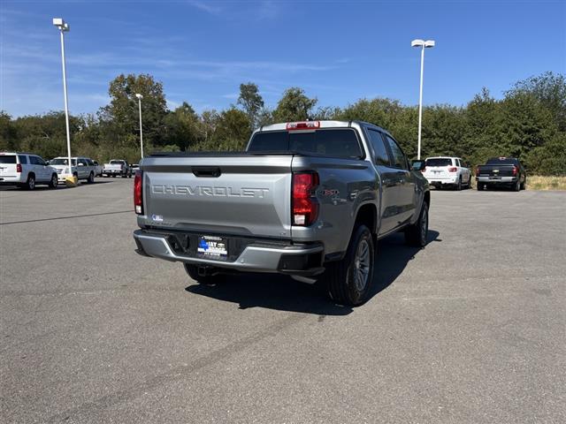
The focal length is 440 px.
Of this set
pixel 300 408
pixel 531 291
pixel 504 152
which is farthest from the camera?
pixel 504 152

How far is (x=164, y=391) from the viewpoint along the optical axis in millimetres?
3084

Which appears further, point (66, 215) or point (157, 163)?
point (66, 215)

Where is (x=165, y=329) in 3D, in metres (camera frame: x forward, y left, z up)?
(4.21, 1.11, -1.12)

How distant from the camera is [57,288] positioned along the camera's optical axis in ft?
18.1

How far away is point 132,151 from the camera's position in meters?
55.3

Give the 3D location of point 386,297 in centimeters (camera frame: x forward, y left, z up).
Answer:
(521, -121, -100)

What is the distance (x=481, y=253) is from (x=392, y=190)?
2.73 meters

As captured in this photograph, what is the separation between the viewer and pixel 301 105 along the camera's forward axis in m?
53.2

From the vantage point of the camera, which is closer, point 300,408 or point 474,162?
point 300,408

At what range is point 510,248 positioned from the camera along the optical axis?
8.12 meters

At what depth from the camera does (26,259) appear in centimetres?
698

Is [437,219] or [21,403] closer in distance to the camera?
[21,403]

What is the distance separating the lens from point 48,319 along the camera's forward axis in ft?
14.6

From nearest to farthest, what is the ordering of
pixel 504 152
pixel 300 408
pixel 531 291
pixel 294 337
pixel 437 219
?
pixel 300 408, pixel 294 337, pixel 531 291, pixel 437 219, pixel 504 152

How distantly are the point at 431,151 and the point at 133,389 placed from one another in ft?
127

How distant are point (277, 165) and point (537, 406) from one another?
255 centimetres

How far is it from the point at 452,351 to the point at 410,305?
1.18m

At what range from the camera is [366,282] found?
202 inches

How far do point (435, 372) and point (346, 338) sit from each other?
2.82ft

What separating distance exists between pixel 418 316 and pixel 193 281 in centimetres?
288

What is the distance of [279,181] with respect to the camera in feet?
12.5

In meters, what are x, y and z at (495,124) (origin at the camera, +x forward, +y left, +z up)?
(36.97, -17.74, 7.34)
